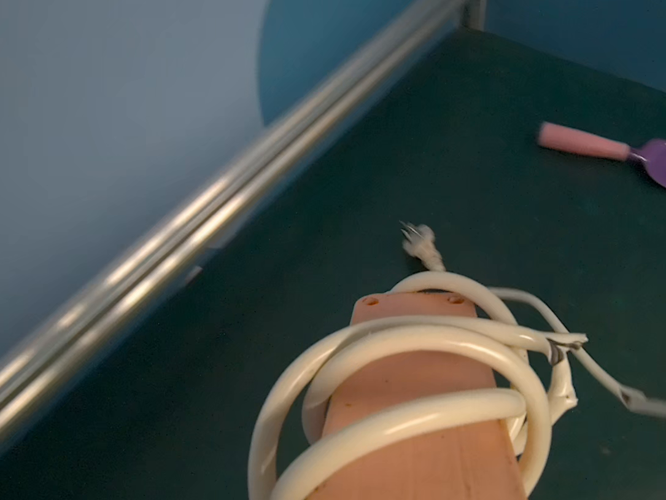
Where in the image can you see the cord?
(404, 348)

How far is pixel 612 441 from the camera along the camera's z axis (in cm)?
28.6

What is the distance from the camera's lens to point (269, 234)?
468 mm

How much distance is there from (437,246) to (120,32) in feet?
0.994

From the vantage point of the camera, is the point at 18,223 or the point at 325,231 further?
the point at 325,231

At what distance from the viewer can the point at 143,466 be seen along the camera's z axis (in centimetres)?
36.5

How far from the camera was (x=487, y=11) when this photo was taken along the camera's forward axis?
25.08 inches

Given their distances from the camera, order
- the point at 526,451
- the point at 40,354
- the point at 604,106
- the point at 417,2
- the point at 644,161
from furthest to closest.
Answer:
the point at 417,2
the point at 604,106
the point at 644,161
the point at 40,354
the point at 526,451

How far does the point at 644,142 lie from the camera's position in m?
0.435

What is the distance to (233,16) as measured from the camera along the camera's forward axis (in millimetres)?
407

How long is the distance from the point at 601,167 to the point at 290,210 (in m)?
0.358

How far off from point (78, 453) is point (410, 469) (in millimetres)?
390

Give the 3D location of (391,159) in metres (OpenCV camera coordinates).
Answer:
(0.073, -0.099, 0.495)

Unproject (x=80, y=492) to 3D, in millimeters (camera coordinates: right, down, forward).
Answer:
(-199, 185, 366)

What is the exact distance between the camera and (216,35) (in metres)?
0.404

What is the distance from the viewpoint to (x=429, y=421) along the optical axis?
92mm

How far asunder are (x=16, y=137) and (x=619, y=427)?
19.26 inches
